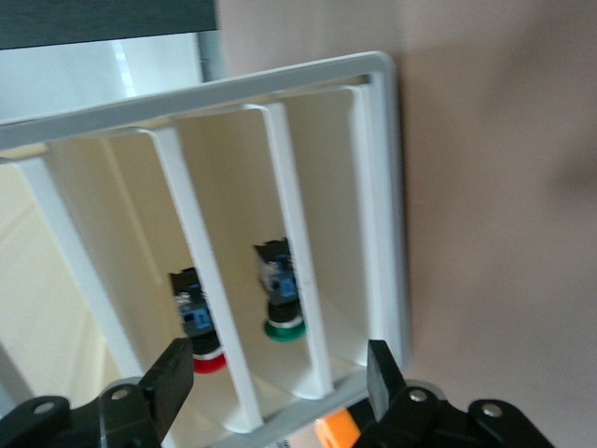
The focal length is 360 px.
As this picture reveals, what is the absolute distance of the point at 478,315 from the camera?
242 millimetres

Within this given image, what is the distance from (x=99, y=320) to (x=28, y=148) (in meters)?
0.103

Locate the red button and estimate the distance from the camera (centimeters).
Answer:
(210, 364), 27.5 centimeters

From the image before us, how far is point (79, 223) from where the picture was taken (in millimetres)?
208

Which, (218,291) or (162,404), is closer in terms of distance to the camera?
(162,404)

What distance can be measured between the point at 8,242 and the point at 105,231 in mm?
78

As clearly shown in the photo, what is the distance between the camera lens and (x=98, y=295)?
0.213 m

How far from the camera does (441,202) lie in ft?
0.802

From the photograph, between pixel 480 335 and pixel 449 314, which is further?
pixel 449 314

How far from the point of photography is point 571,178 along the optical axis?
0.540 feet

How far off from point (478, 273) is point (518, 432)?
0.152 m

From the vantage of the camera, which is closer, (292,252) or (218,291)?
(218,291)

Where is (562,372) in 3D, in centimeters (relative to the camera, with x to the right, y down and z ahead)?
(14.3, 7.9, 19.6)

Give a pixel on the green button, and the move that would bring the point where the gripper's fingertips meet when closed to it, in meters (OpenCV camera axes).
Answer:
[283, 327], offset (-0.004, 0.017, 0.126)

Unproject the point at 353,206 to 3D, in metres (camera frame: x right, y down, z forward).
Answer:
(0.043, -0.018, 0.300)

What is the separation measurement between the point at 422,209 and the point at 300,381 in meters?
0.185

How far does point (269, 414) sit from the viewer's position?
0.304m

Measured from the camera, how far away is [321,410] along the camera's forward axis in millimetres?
314

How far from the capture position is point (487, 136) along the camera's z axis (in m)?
0.198
